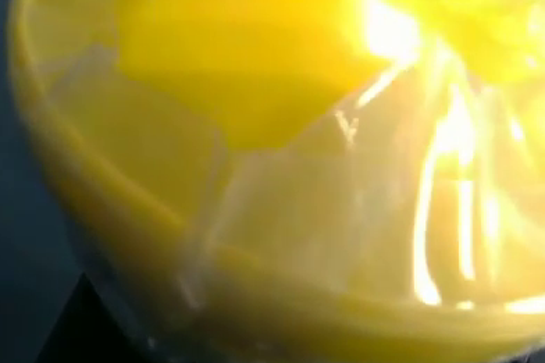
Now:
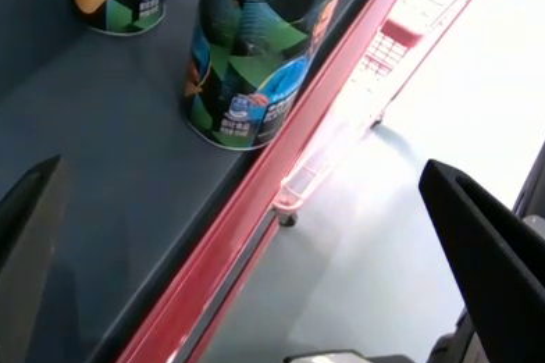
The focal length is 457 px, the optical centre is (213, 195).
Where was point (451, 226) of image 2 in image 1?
on the gripper
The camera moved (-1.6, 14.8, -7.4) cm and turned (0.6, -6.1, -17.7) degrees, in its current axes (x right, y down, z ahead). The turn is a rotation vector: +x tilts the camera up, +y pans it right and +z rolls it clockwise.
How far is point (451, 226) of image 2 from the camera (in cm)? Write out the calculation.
Same point in image 1: it moves with the camera, so can't triangulate
Estimated depth ≈ 11.3 cm
